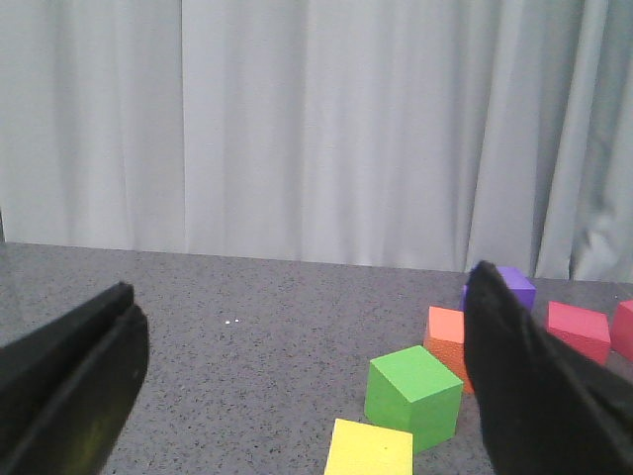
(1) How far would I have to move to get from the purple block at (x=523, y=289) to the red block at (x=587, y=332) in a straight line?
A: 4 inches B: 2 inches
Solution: A
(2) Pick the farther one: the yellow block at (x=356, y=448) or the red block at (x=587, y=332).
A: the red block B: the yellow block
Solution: A
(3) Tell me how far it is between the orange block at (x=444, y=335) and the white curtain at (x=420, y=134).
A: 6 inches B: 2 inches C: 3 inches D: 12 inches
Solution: D
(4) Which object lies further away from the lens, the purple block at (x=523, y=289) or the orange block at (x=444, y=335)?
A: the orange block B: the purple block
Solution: B
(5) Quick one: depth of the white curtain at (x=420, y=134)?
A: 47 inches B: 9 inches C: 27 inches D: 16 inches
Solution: C
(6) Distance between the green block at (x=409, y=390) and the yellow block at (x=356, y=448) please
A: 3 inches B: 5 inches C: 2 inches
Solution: A
